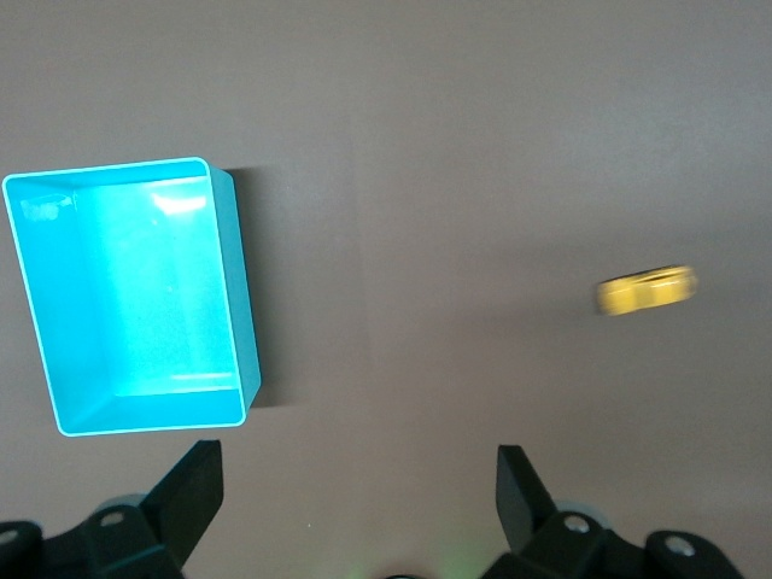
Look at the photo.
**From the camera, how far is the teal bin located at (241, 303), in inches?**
approx. 24.2 inches

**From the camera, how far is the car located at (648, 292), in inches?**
approx. 23.6 inches

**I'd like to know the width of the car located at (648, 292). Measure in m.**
approx. 0.049 metres

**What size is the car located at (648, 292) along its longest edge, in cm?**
approx. 13.4 centimetres

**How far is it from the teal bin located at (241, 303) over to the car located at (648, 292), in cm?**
approx. 52.9 centimetres

